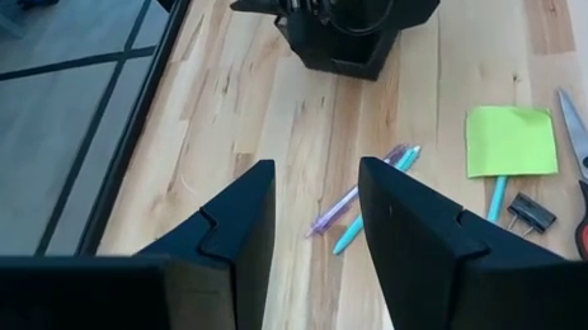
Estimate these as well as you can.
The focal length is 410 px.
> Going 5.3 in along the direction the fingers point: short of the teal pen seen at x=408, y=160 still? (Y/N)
Y.
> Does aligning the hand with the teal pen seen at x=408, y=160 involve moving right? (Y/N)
Y.
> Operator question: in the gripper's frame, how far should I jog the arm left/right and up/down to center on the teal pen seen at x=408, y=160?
Right 4.7 in, down 5.7 in.
